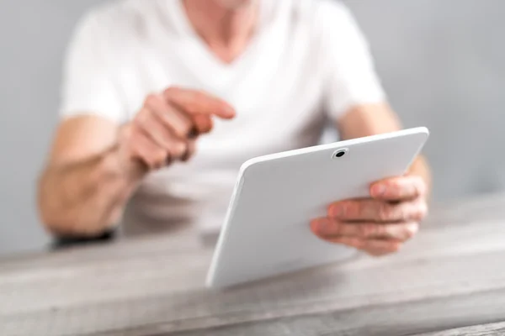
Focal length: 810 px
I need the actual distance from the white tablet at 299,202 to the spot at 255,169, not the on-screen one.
~0.09 m.
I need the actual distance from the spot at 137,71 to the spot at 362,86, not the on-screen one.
~0.34 m.
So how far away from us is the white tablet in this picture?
~0.85 m.
